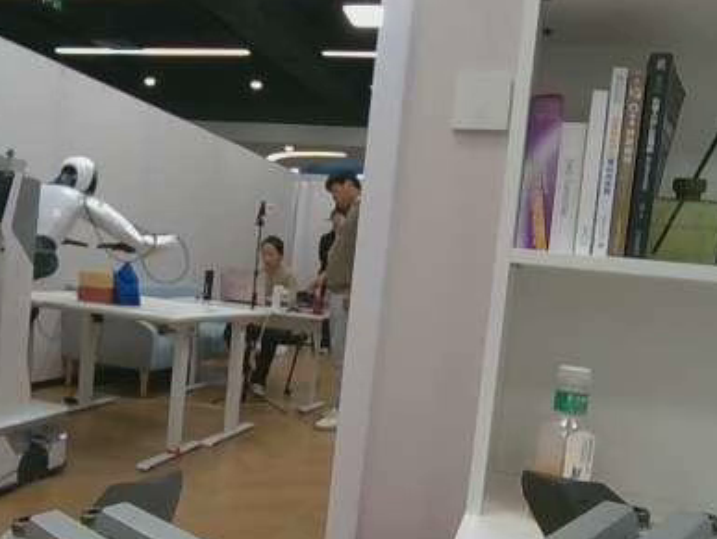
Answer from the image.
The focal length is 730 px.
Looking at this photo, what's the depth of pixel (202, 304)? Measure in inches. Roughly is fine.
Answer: Depth: 173 inches.
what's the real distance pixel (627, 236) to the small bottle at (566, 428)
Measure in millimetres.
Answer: Somewhere around 249 millimetres.
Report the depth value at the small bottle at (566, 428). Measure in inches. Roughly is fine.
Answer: Estimated at 35 inches.
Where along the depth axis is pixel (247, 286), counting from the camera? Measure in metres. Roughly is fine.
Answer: That's 4.97 metres.
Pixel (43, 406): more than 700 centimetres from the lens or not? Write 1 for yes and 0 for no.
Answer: 0
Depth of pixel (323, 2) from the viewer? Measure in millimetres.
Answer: About 7345 millimetres from the camera.
